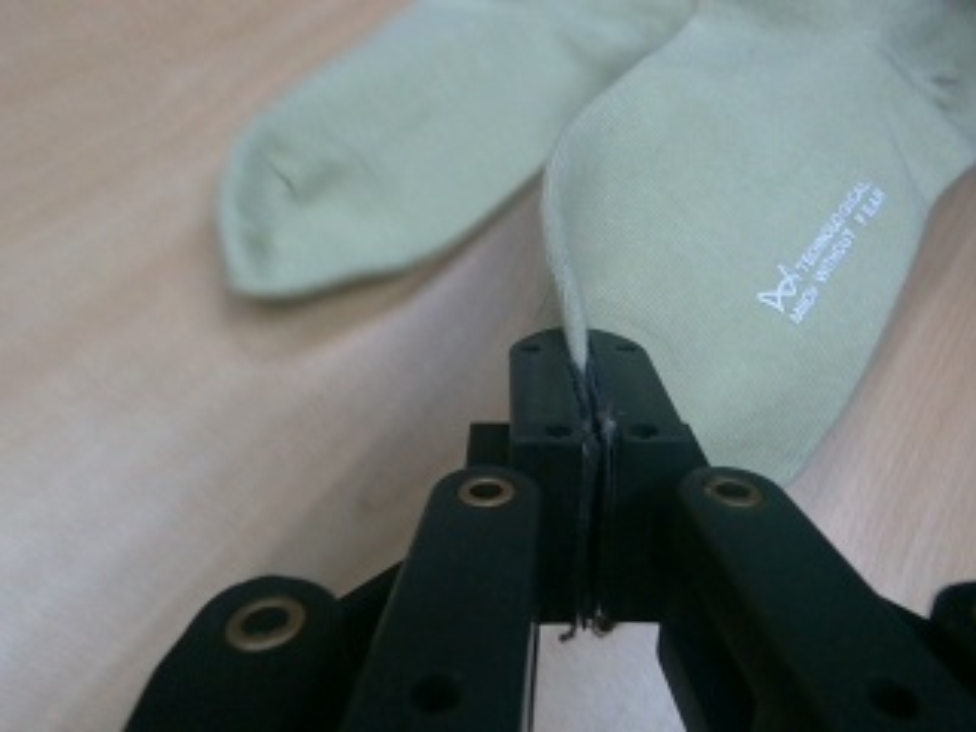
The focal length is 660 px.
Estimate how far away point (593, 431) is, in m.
0.085
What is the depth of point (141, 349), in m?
0.156
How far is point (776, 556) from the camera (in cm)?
6.2
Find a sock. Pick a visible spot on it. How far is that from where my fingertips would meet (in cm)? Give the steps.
Where the fingertips would meet: at (566, 410), depth ≈ 11.4 cm
Sock: at (748, 172), depth ≈ 14.8 cm
Forward = object depth - fingertip depth = 14.8 - 11.4 = 3.4 cm
Right of the fingertips ≈ 4.4 cm
Down from the fingertips ≈ -5.1 cm
Straight-line distance = √(forward² + right² + down²) = √(3.4² + 4.4² + (-5.1)²) = 7.5 cm
